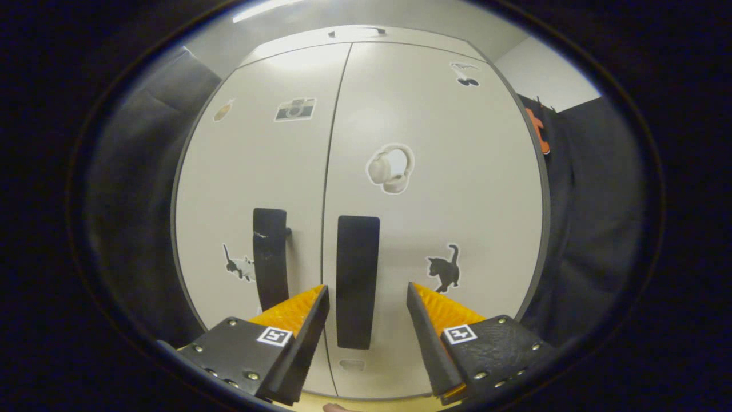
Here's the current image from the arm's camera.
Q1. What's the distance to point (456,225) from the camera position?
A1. Its depth is about 0.160 meters.

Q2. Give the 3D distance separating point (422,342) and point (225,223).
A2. I get 0.232 meters.

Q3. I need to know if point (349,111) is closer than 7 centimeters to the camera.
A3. no

